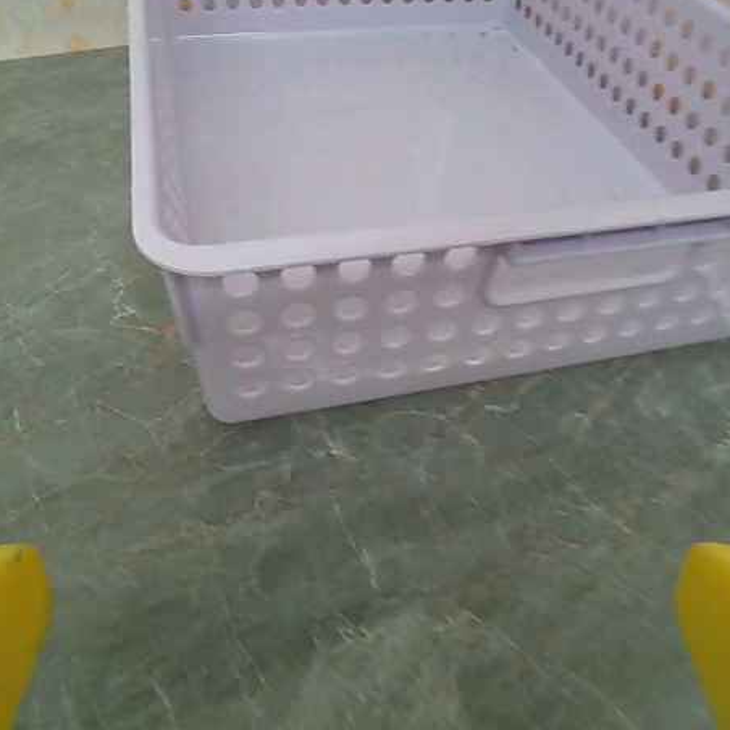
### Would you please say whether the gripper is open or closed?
The gripper is open, with its two yellow fingers well apart.

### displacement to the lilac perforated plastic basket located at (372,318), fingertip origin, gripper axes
From the current fingertip position, the lilac perforated plastic basket located at (372,318) is reached by moving 0.002 m to the right, 0.002 m up and 0.087 m forward.

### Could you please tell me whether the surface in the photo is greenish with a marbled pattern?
Yes, the surface is greenish with pale, marble-like veins.

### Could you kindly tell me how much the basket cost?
I'm sorry, but I can't tell the basket's price from this photo.

